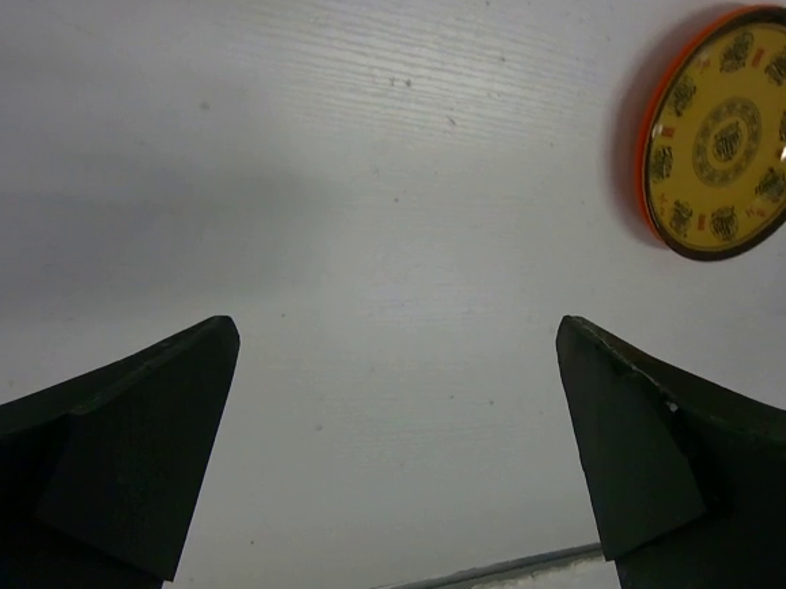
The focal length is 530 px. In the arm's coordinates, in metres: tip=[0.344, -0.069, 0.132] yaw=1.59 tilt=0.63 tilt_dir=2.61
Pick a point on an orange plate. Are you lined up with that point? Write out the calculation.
Orange plate: at (741, 113)
Spot straight below the gripper: (310, 216)
Error right in the image: about 0.265 m
Error up in the image: about 0.041 m
Image right, in the arm's axes = (cos(yaw), sin(yaw)) = (cos(1.59), sin(1.59)) = (-0.019, 1.000)
Image up, in the arm's axes = (-sin(yaw), cos(yaw)) = (-1.000, -0.019)
Move = error right * image right + error up * image up = 0.265 * (-0.019, 1.000) + 0.041 * (-1.000, -0.019) = (-0.046, 0.264) m
New position = tip + move = (0.344, -0.069) + (-0.046, 0.264) = (0.298, 0.195) m
Distance to move = sqrt((-0.046)^2 + 0.264^2) = 0.268 m
Lined up (within 0.02 m)? 0.268 >= 0.02, so no
